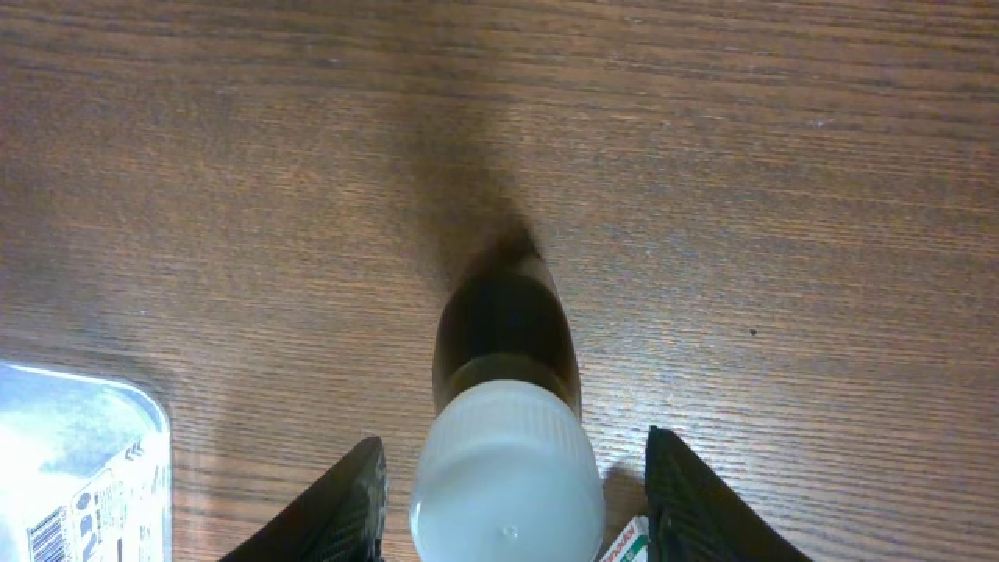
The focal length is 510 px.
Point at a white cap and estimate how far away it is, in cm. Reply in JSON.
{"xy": [508, 492], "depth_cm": 7.3}
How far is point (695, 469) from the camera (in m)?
0.08
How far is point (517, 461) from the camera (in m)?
0.07
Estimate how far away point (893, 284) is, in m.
0.18
